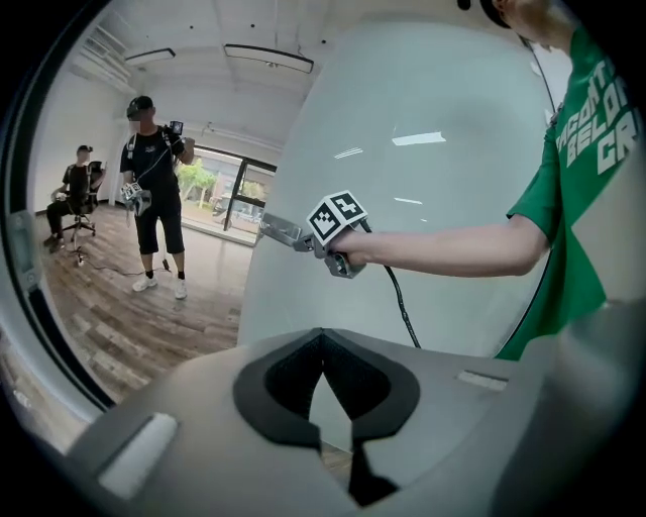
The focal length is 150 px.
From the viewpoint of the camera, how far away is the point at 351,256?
0.28m

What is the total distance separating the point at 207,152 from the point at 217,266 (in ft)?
8.07

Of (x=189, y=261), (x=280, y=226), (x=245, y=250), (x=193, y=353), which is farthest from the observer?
(x=245, y=250)

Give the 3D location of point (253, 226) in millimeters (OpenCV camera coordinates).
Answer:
(-1475, -625, 3068)

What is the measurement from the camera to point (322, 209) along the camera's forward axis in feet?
0.87

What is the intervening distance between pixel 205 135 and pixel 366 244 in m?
3.75

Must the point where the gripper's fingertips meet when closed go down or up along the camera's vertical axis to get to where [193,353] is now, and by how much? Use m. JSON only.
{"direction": "down", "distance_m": 0.627}

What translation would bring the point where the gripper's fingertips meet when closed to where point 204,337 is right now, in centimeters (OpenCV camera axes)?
(-91.7, 57.5, 80.5)

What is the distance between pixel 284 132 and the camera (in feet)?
7.67

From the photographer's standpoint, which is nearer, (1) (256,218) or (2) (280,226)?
(2) (280,226)

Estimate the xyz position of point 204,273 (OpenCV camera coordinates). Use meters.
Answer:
(-1.437, 0.209, 1.577)

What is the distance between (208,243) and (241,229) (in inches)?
33.71

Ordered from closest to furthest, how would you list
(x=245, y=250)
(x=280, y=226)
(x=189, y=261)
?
(x=280, y=226) → (x=189, y=261) → (x=245, y=250)

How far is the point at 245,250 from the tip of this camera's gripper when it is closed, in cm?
293.2

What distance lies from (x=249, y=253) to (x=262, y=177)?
5.195ft

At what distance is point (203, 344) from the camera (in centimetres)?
86.3

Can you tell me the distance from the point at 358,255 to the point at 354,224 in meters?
0.06

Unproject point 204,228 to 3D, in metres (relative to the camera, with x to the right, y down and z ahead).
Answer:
(-2.356, -0.542, 2.572)

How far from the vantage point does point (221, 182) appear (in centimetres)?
260.3

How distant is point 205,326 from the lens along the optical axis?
1.00m

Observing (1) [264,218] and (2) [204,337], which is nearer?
(1) [264,218]

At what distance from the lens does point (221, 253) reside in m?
2.18

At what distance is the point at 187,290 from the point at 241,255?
1.22 metres

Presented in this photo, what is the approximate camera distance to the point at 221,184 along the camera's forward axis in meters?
2.62

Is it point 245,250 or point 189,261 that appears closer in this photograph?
point 189,261

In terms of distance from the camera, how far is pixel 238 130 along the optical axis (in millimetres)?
2091
